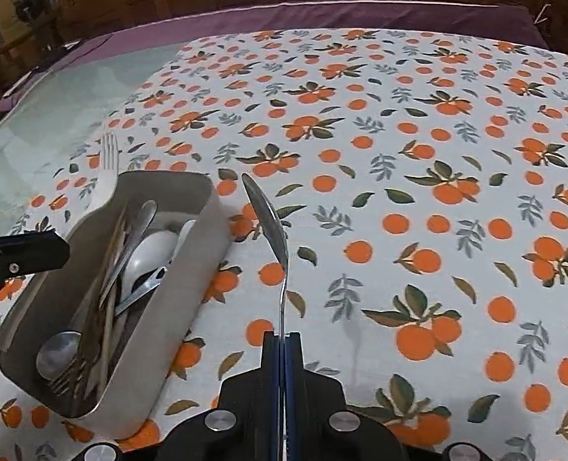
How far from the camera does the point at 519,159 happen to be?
0.32m

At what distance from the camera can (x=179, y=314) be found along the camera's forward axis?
258 millimetres

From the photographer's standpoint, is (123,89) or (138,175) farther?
(123,89)

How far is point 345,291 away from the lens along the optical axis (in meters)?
0.27

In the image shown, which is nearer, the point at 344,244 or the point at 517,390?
the point at 517,390

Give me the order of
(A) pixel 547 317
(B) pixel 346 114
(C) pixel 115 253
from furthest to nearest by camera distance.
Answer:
1. (B) pixel 346 114
2. (C) pixel 115 253
3. (A) pixel 547 317

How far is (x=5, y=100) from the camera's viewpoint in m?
1.27

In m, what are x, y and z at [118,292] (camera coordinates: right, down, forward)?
(-0.135, 0.050, 0.289)

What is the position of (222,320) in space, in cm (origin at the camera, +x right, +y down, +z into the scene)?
(-4.4, 6.5, 27.0)

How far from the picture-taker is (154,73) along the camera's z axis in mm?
636

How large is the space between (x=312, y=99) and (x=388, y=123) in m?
0.11

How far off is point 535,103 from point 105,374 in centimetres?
52.6

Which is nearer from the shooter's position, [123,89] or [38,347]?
[38,347]

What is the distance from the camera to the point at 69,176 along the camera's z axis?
458mm

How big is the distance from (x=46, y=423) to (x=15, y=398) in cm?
5.1

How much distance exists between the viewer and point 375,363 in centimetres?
22.7

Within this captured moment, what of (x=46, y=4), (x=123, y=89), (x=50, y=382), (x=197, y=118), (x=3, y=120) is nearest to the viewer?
(x=50, y=382)

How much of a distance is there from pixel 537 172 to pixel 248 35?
0.56 m

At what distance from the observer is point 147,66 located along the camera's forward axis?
671 millimetres

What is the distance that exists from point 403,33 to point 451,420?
573 millimetres

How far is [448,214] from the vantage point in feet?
0.96

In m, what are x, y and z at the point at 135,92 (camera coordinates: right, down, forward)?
(-0.248, -0.235, 0.584)

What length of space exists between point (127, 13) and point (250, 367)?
1722mm
